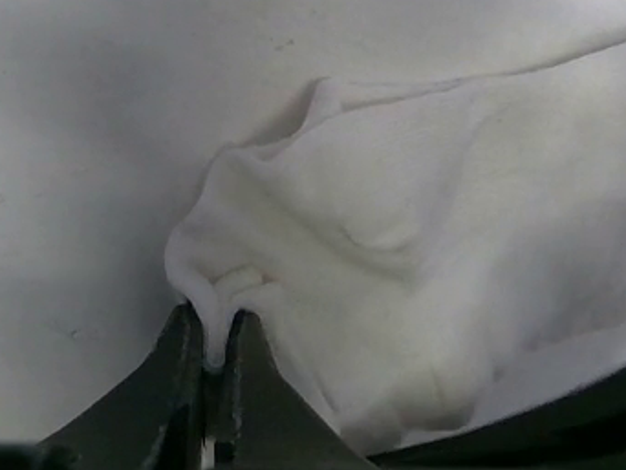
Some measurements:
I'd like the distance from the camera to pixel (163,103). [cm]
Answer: 13.2 centimetres
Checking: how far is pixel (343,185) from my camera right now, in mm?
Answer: 153 millimetres
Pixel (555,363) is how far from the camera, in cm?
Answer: 20.1 centimetres
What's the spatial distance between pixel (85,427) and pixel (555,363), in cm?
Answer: 15.1 centimetres
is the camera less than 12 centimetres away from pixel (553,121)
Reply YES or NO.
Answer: NO
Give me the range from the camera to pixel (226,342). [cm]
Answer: 12.0 centimetres
